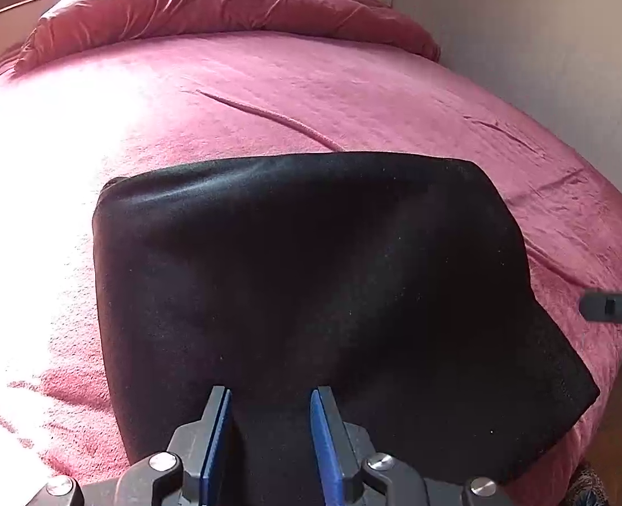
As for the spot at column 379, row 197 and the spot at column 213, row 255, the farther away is the spot at column 379, row 197.
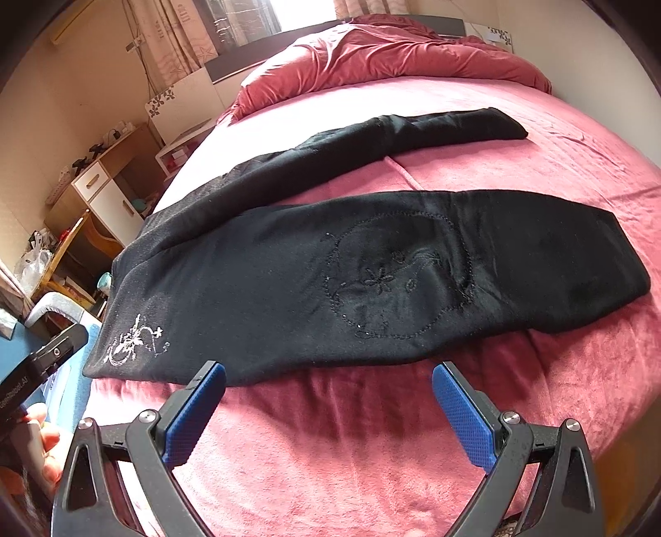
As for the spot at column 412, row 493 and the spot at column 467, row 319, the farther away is the spot at column 467, row 319.
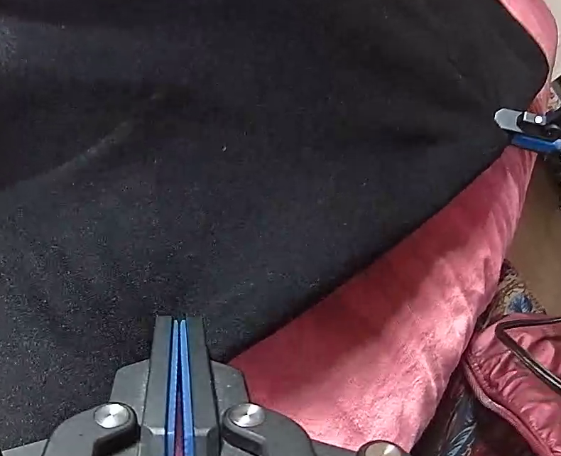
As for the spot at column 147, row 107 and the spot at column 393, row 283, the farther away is the spot at column 393, row 283.
